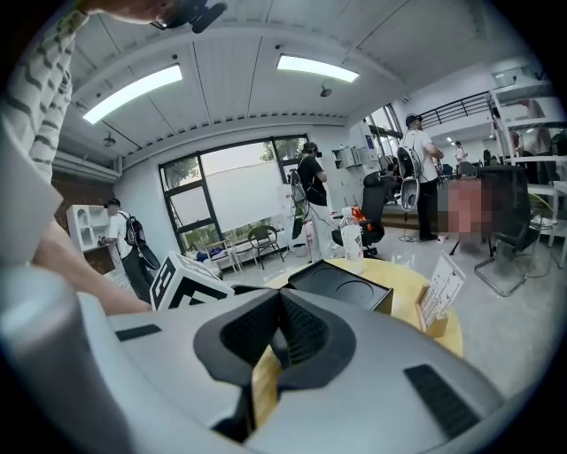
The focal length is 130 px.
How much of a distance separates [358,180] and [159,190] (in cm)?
438.9

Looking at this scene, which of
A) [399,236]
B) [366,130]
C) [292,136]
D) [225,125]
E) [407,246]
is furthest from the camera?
[366,130]

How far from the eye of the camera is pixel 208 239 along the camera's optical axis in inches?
105.74

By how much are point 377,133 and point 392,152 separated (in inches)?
37.79

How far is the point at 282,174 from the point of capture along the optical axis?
2.998 m

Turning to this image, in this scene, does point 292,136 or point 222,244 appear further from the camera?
point 292,136

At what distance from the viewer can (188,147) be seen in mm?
2136

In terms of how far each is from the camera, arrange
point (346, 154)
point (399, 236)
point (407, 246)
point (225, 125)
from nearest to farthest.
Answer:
point (407, 246) < point (399, 236) < point (225, 125) < point (346, 154)

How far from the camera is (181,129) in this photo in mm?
1851

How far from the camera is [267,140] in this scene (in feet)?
9.344

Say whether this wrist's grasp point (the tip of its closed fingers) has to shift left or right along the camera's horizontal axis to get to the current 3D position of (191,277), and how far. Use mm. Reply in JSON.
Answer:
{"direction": "left", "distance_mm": 83}

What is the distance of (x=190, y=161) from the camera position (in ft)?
7.886

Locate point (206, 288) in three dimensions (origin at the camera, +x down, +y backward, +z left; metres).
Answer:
(0.065, -0.119, 0.079)

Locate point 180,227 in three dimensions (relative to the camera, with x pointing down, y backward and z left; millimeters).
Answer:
(53, -2476, 2222)

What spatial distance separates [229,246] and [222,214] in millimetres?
696

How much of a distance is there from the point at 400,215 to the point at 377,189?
157.1cm

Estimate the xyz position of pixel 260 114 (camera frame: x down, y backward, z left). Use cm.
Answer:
(-230.7, -232.4, 47.0)

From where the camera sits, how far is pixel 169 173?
2.302m

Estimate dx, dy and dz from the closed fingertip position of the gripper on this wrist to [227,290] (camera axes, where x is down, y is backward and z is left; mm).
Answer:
(18, -25, 54)

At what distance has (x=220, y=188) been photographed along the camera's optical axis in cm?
264.0

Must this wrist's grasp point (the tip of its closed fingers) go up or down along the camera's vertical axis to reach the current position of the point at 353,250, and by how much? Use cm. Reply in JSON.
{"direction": "down", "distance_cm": 2.9}

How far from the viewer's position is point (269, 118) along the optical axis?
8.023 feet

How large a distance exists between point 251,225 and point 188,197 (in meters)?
1.511

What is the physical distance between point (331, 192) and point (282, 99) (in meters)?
2.155

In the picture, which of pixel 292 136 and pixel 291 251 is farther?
pixel 292 136

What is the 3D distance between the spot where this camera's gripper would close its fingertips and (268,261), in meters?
2.495

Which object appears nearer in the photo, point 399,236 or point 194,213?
point 399,236
